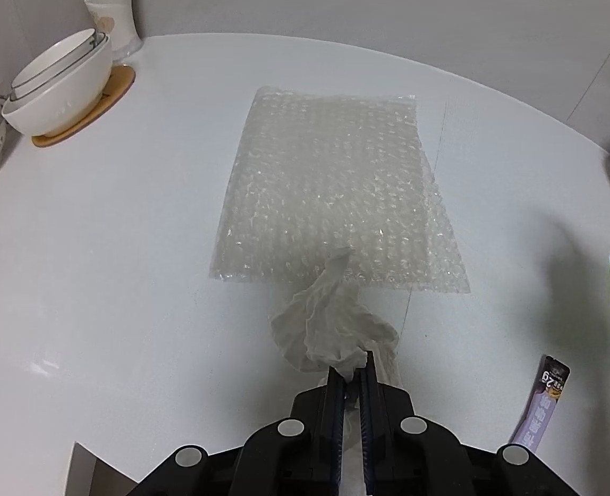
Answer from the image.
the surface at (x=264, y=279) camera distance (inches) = 9.1
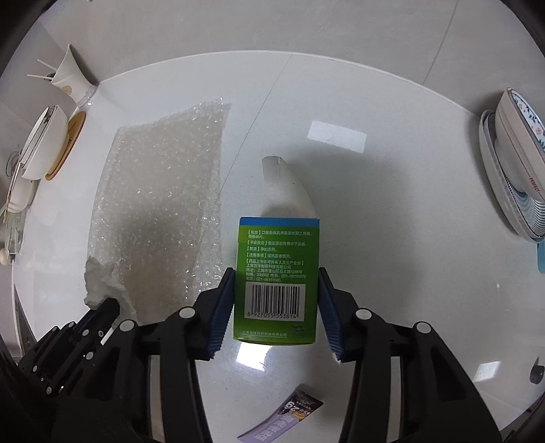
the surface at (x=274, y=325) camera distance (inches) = 4.1
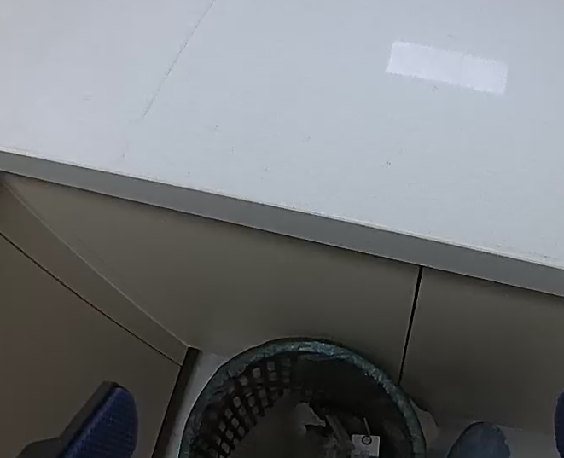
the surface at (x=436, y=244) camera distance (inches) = 11.3
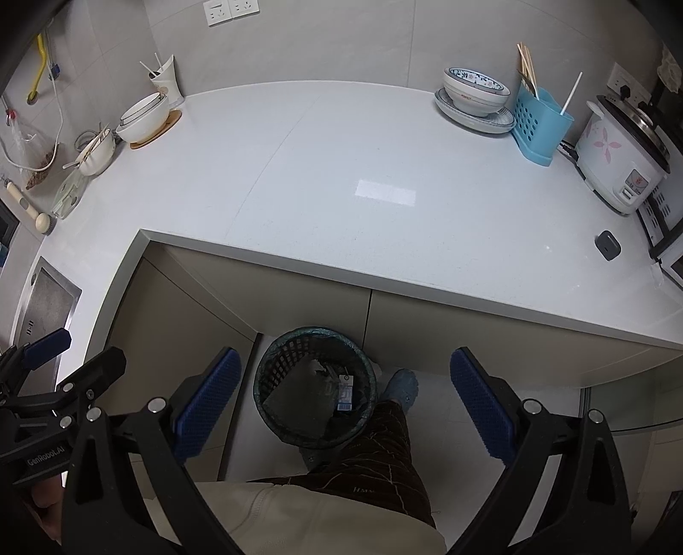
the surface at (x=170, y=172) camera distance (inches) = 16.5
